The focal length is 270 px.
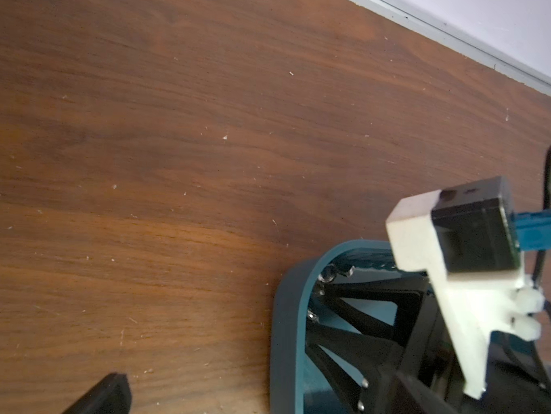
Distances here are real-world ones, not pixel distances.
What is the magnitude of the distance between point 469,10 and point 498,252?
0.407 m

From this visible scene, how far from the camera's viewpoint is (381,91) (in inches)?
12.72

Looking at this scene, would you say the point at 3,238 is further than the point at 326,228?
No

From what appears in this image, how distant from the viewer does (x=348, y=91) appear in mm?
301

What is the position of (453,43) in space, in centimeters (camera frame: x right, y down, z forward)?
(23.8, -20.4, 40.0)

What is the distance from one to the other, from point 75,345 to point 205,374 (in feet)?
0.289

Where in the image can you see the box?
(281, 341)

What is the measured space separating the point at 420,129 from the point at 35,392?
0.418m

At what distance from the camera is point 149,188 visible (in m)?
0.196

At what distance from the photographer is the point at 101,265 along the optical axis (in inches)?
6.84

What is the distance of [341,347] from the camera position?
17.1 centimetres

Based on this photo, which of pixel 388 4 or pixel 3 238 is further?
pixel 388 4

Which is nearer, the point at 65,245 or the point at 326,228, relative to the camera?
the point at 65,245

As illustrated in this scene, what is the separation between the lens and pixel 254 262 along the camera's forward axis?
221 millimetres

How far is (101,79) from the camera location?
0.638 feet

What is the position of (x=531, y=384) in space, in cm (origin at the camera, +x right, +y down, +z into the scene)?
(13.2, 8.6, 14.4)

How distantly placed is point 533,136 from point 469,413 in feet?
1.594

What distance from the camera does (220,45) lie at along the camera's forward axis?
0.795 feet
